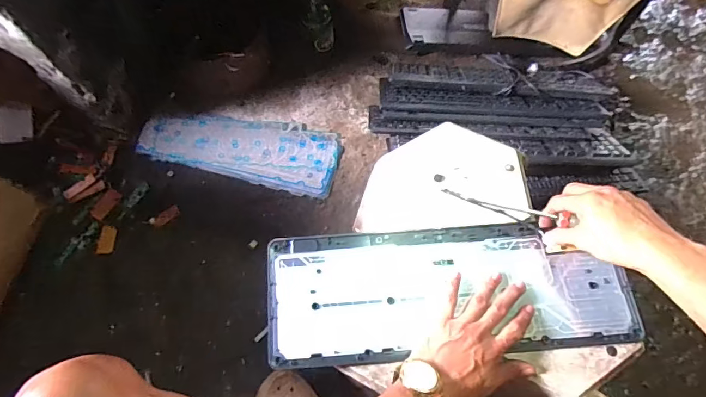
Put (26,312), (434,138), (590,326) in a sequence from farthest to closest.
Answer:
(26,312), (434,138), (590,326)

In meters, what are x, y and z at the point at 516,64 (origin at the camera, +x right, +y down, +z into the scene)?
(0.366, -0.301, 0.940)

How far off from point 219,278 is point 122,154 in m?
0.34

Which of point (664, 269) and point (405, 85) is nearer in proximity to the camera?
point (664, 269)

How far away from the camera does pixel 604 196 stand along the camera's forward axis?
45.1 centimetres

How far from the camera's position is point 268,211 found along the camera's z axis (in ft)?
2.68

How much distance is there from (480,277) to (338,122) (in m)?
0.50

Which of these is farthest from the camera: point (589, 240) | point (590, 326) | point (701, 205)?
point (701, 205)

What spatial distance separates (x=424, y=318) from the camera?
0.51 meters

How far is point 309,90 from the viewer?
93.9cm

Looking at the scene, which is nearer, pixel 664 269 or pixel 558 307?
pixel 664 269

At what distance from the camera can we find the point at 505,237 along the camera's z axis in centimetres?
54.9

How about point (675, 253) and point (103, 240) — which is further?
point (103, 240)

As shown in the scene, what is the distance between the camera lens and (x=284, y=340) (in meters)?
0.50

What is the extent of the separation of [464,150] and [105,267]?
68.6 centimetres

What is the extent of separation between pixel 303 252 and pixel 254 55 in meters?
0.58

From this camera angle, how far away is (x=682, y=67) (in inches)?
37.85

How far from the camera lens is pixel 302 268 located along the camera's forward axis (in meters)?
0.53

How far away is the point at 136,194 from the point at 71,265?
173 mm

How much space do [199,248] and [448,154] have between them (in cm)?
49.1

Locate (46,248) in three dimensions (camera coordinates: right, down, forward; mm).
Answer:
(-572, 93, 759)

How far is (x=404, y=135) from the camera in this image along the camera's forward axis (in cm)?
81.8

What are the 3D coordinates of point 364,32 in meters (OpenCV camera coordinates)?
(0.030, -0.428, 1.067)
